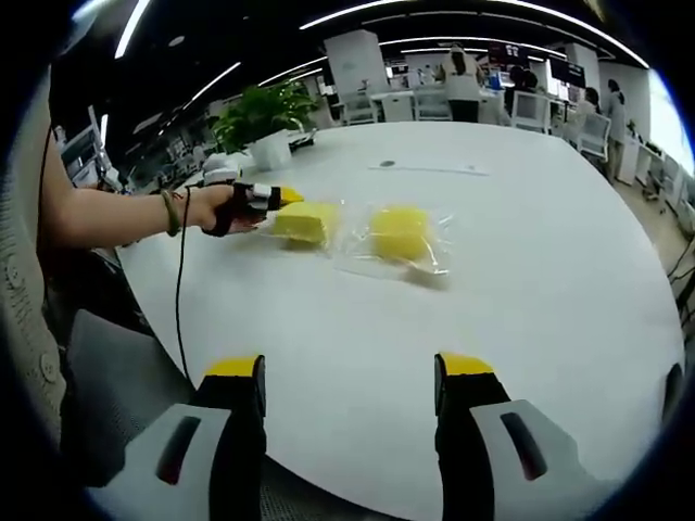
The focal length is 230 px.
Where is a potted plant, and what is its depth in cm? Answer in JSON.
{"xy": [256, 124], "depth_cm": 61.9}
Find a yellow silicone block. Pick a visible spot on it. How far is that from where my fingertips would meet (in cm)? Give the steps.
Where the fingertips would meet: at (368, 350), depth ≈ 12.8 cm
Yellow silicone block: at (399, 227), depth ≈ 28.5 cm
Forward = object depth − fingertip depth = 28.5 − 12.8 = 15.7 cm
Right of the fingertips ≈ 5.2 cm
Down from the fingertips ≈ -9.3 cm
Distance = √(forward² + right² + down²) = √(15.7² + 5.2² + (-9.3)²) = 19.0 cm
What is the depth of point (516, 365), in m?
0.155
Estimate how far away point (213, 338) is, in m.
0.263
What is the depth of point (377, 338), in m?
0.221
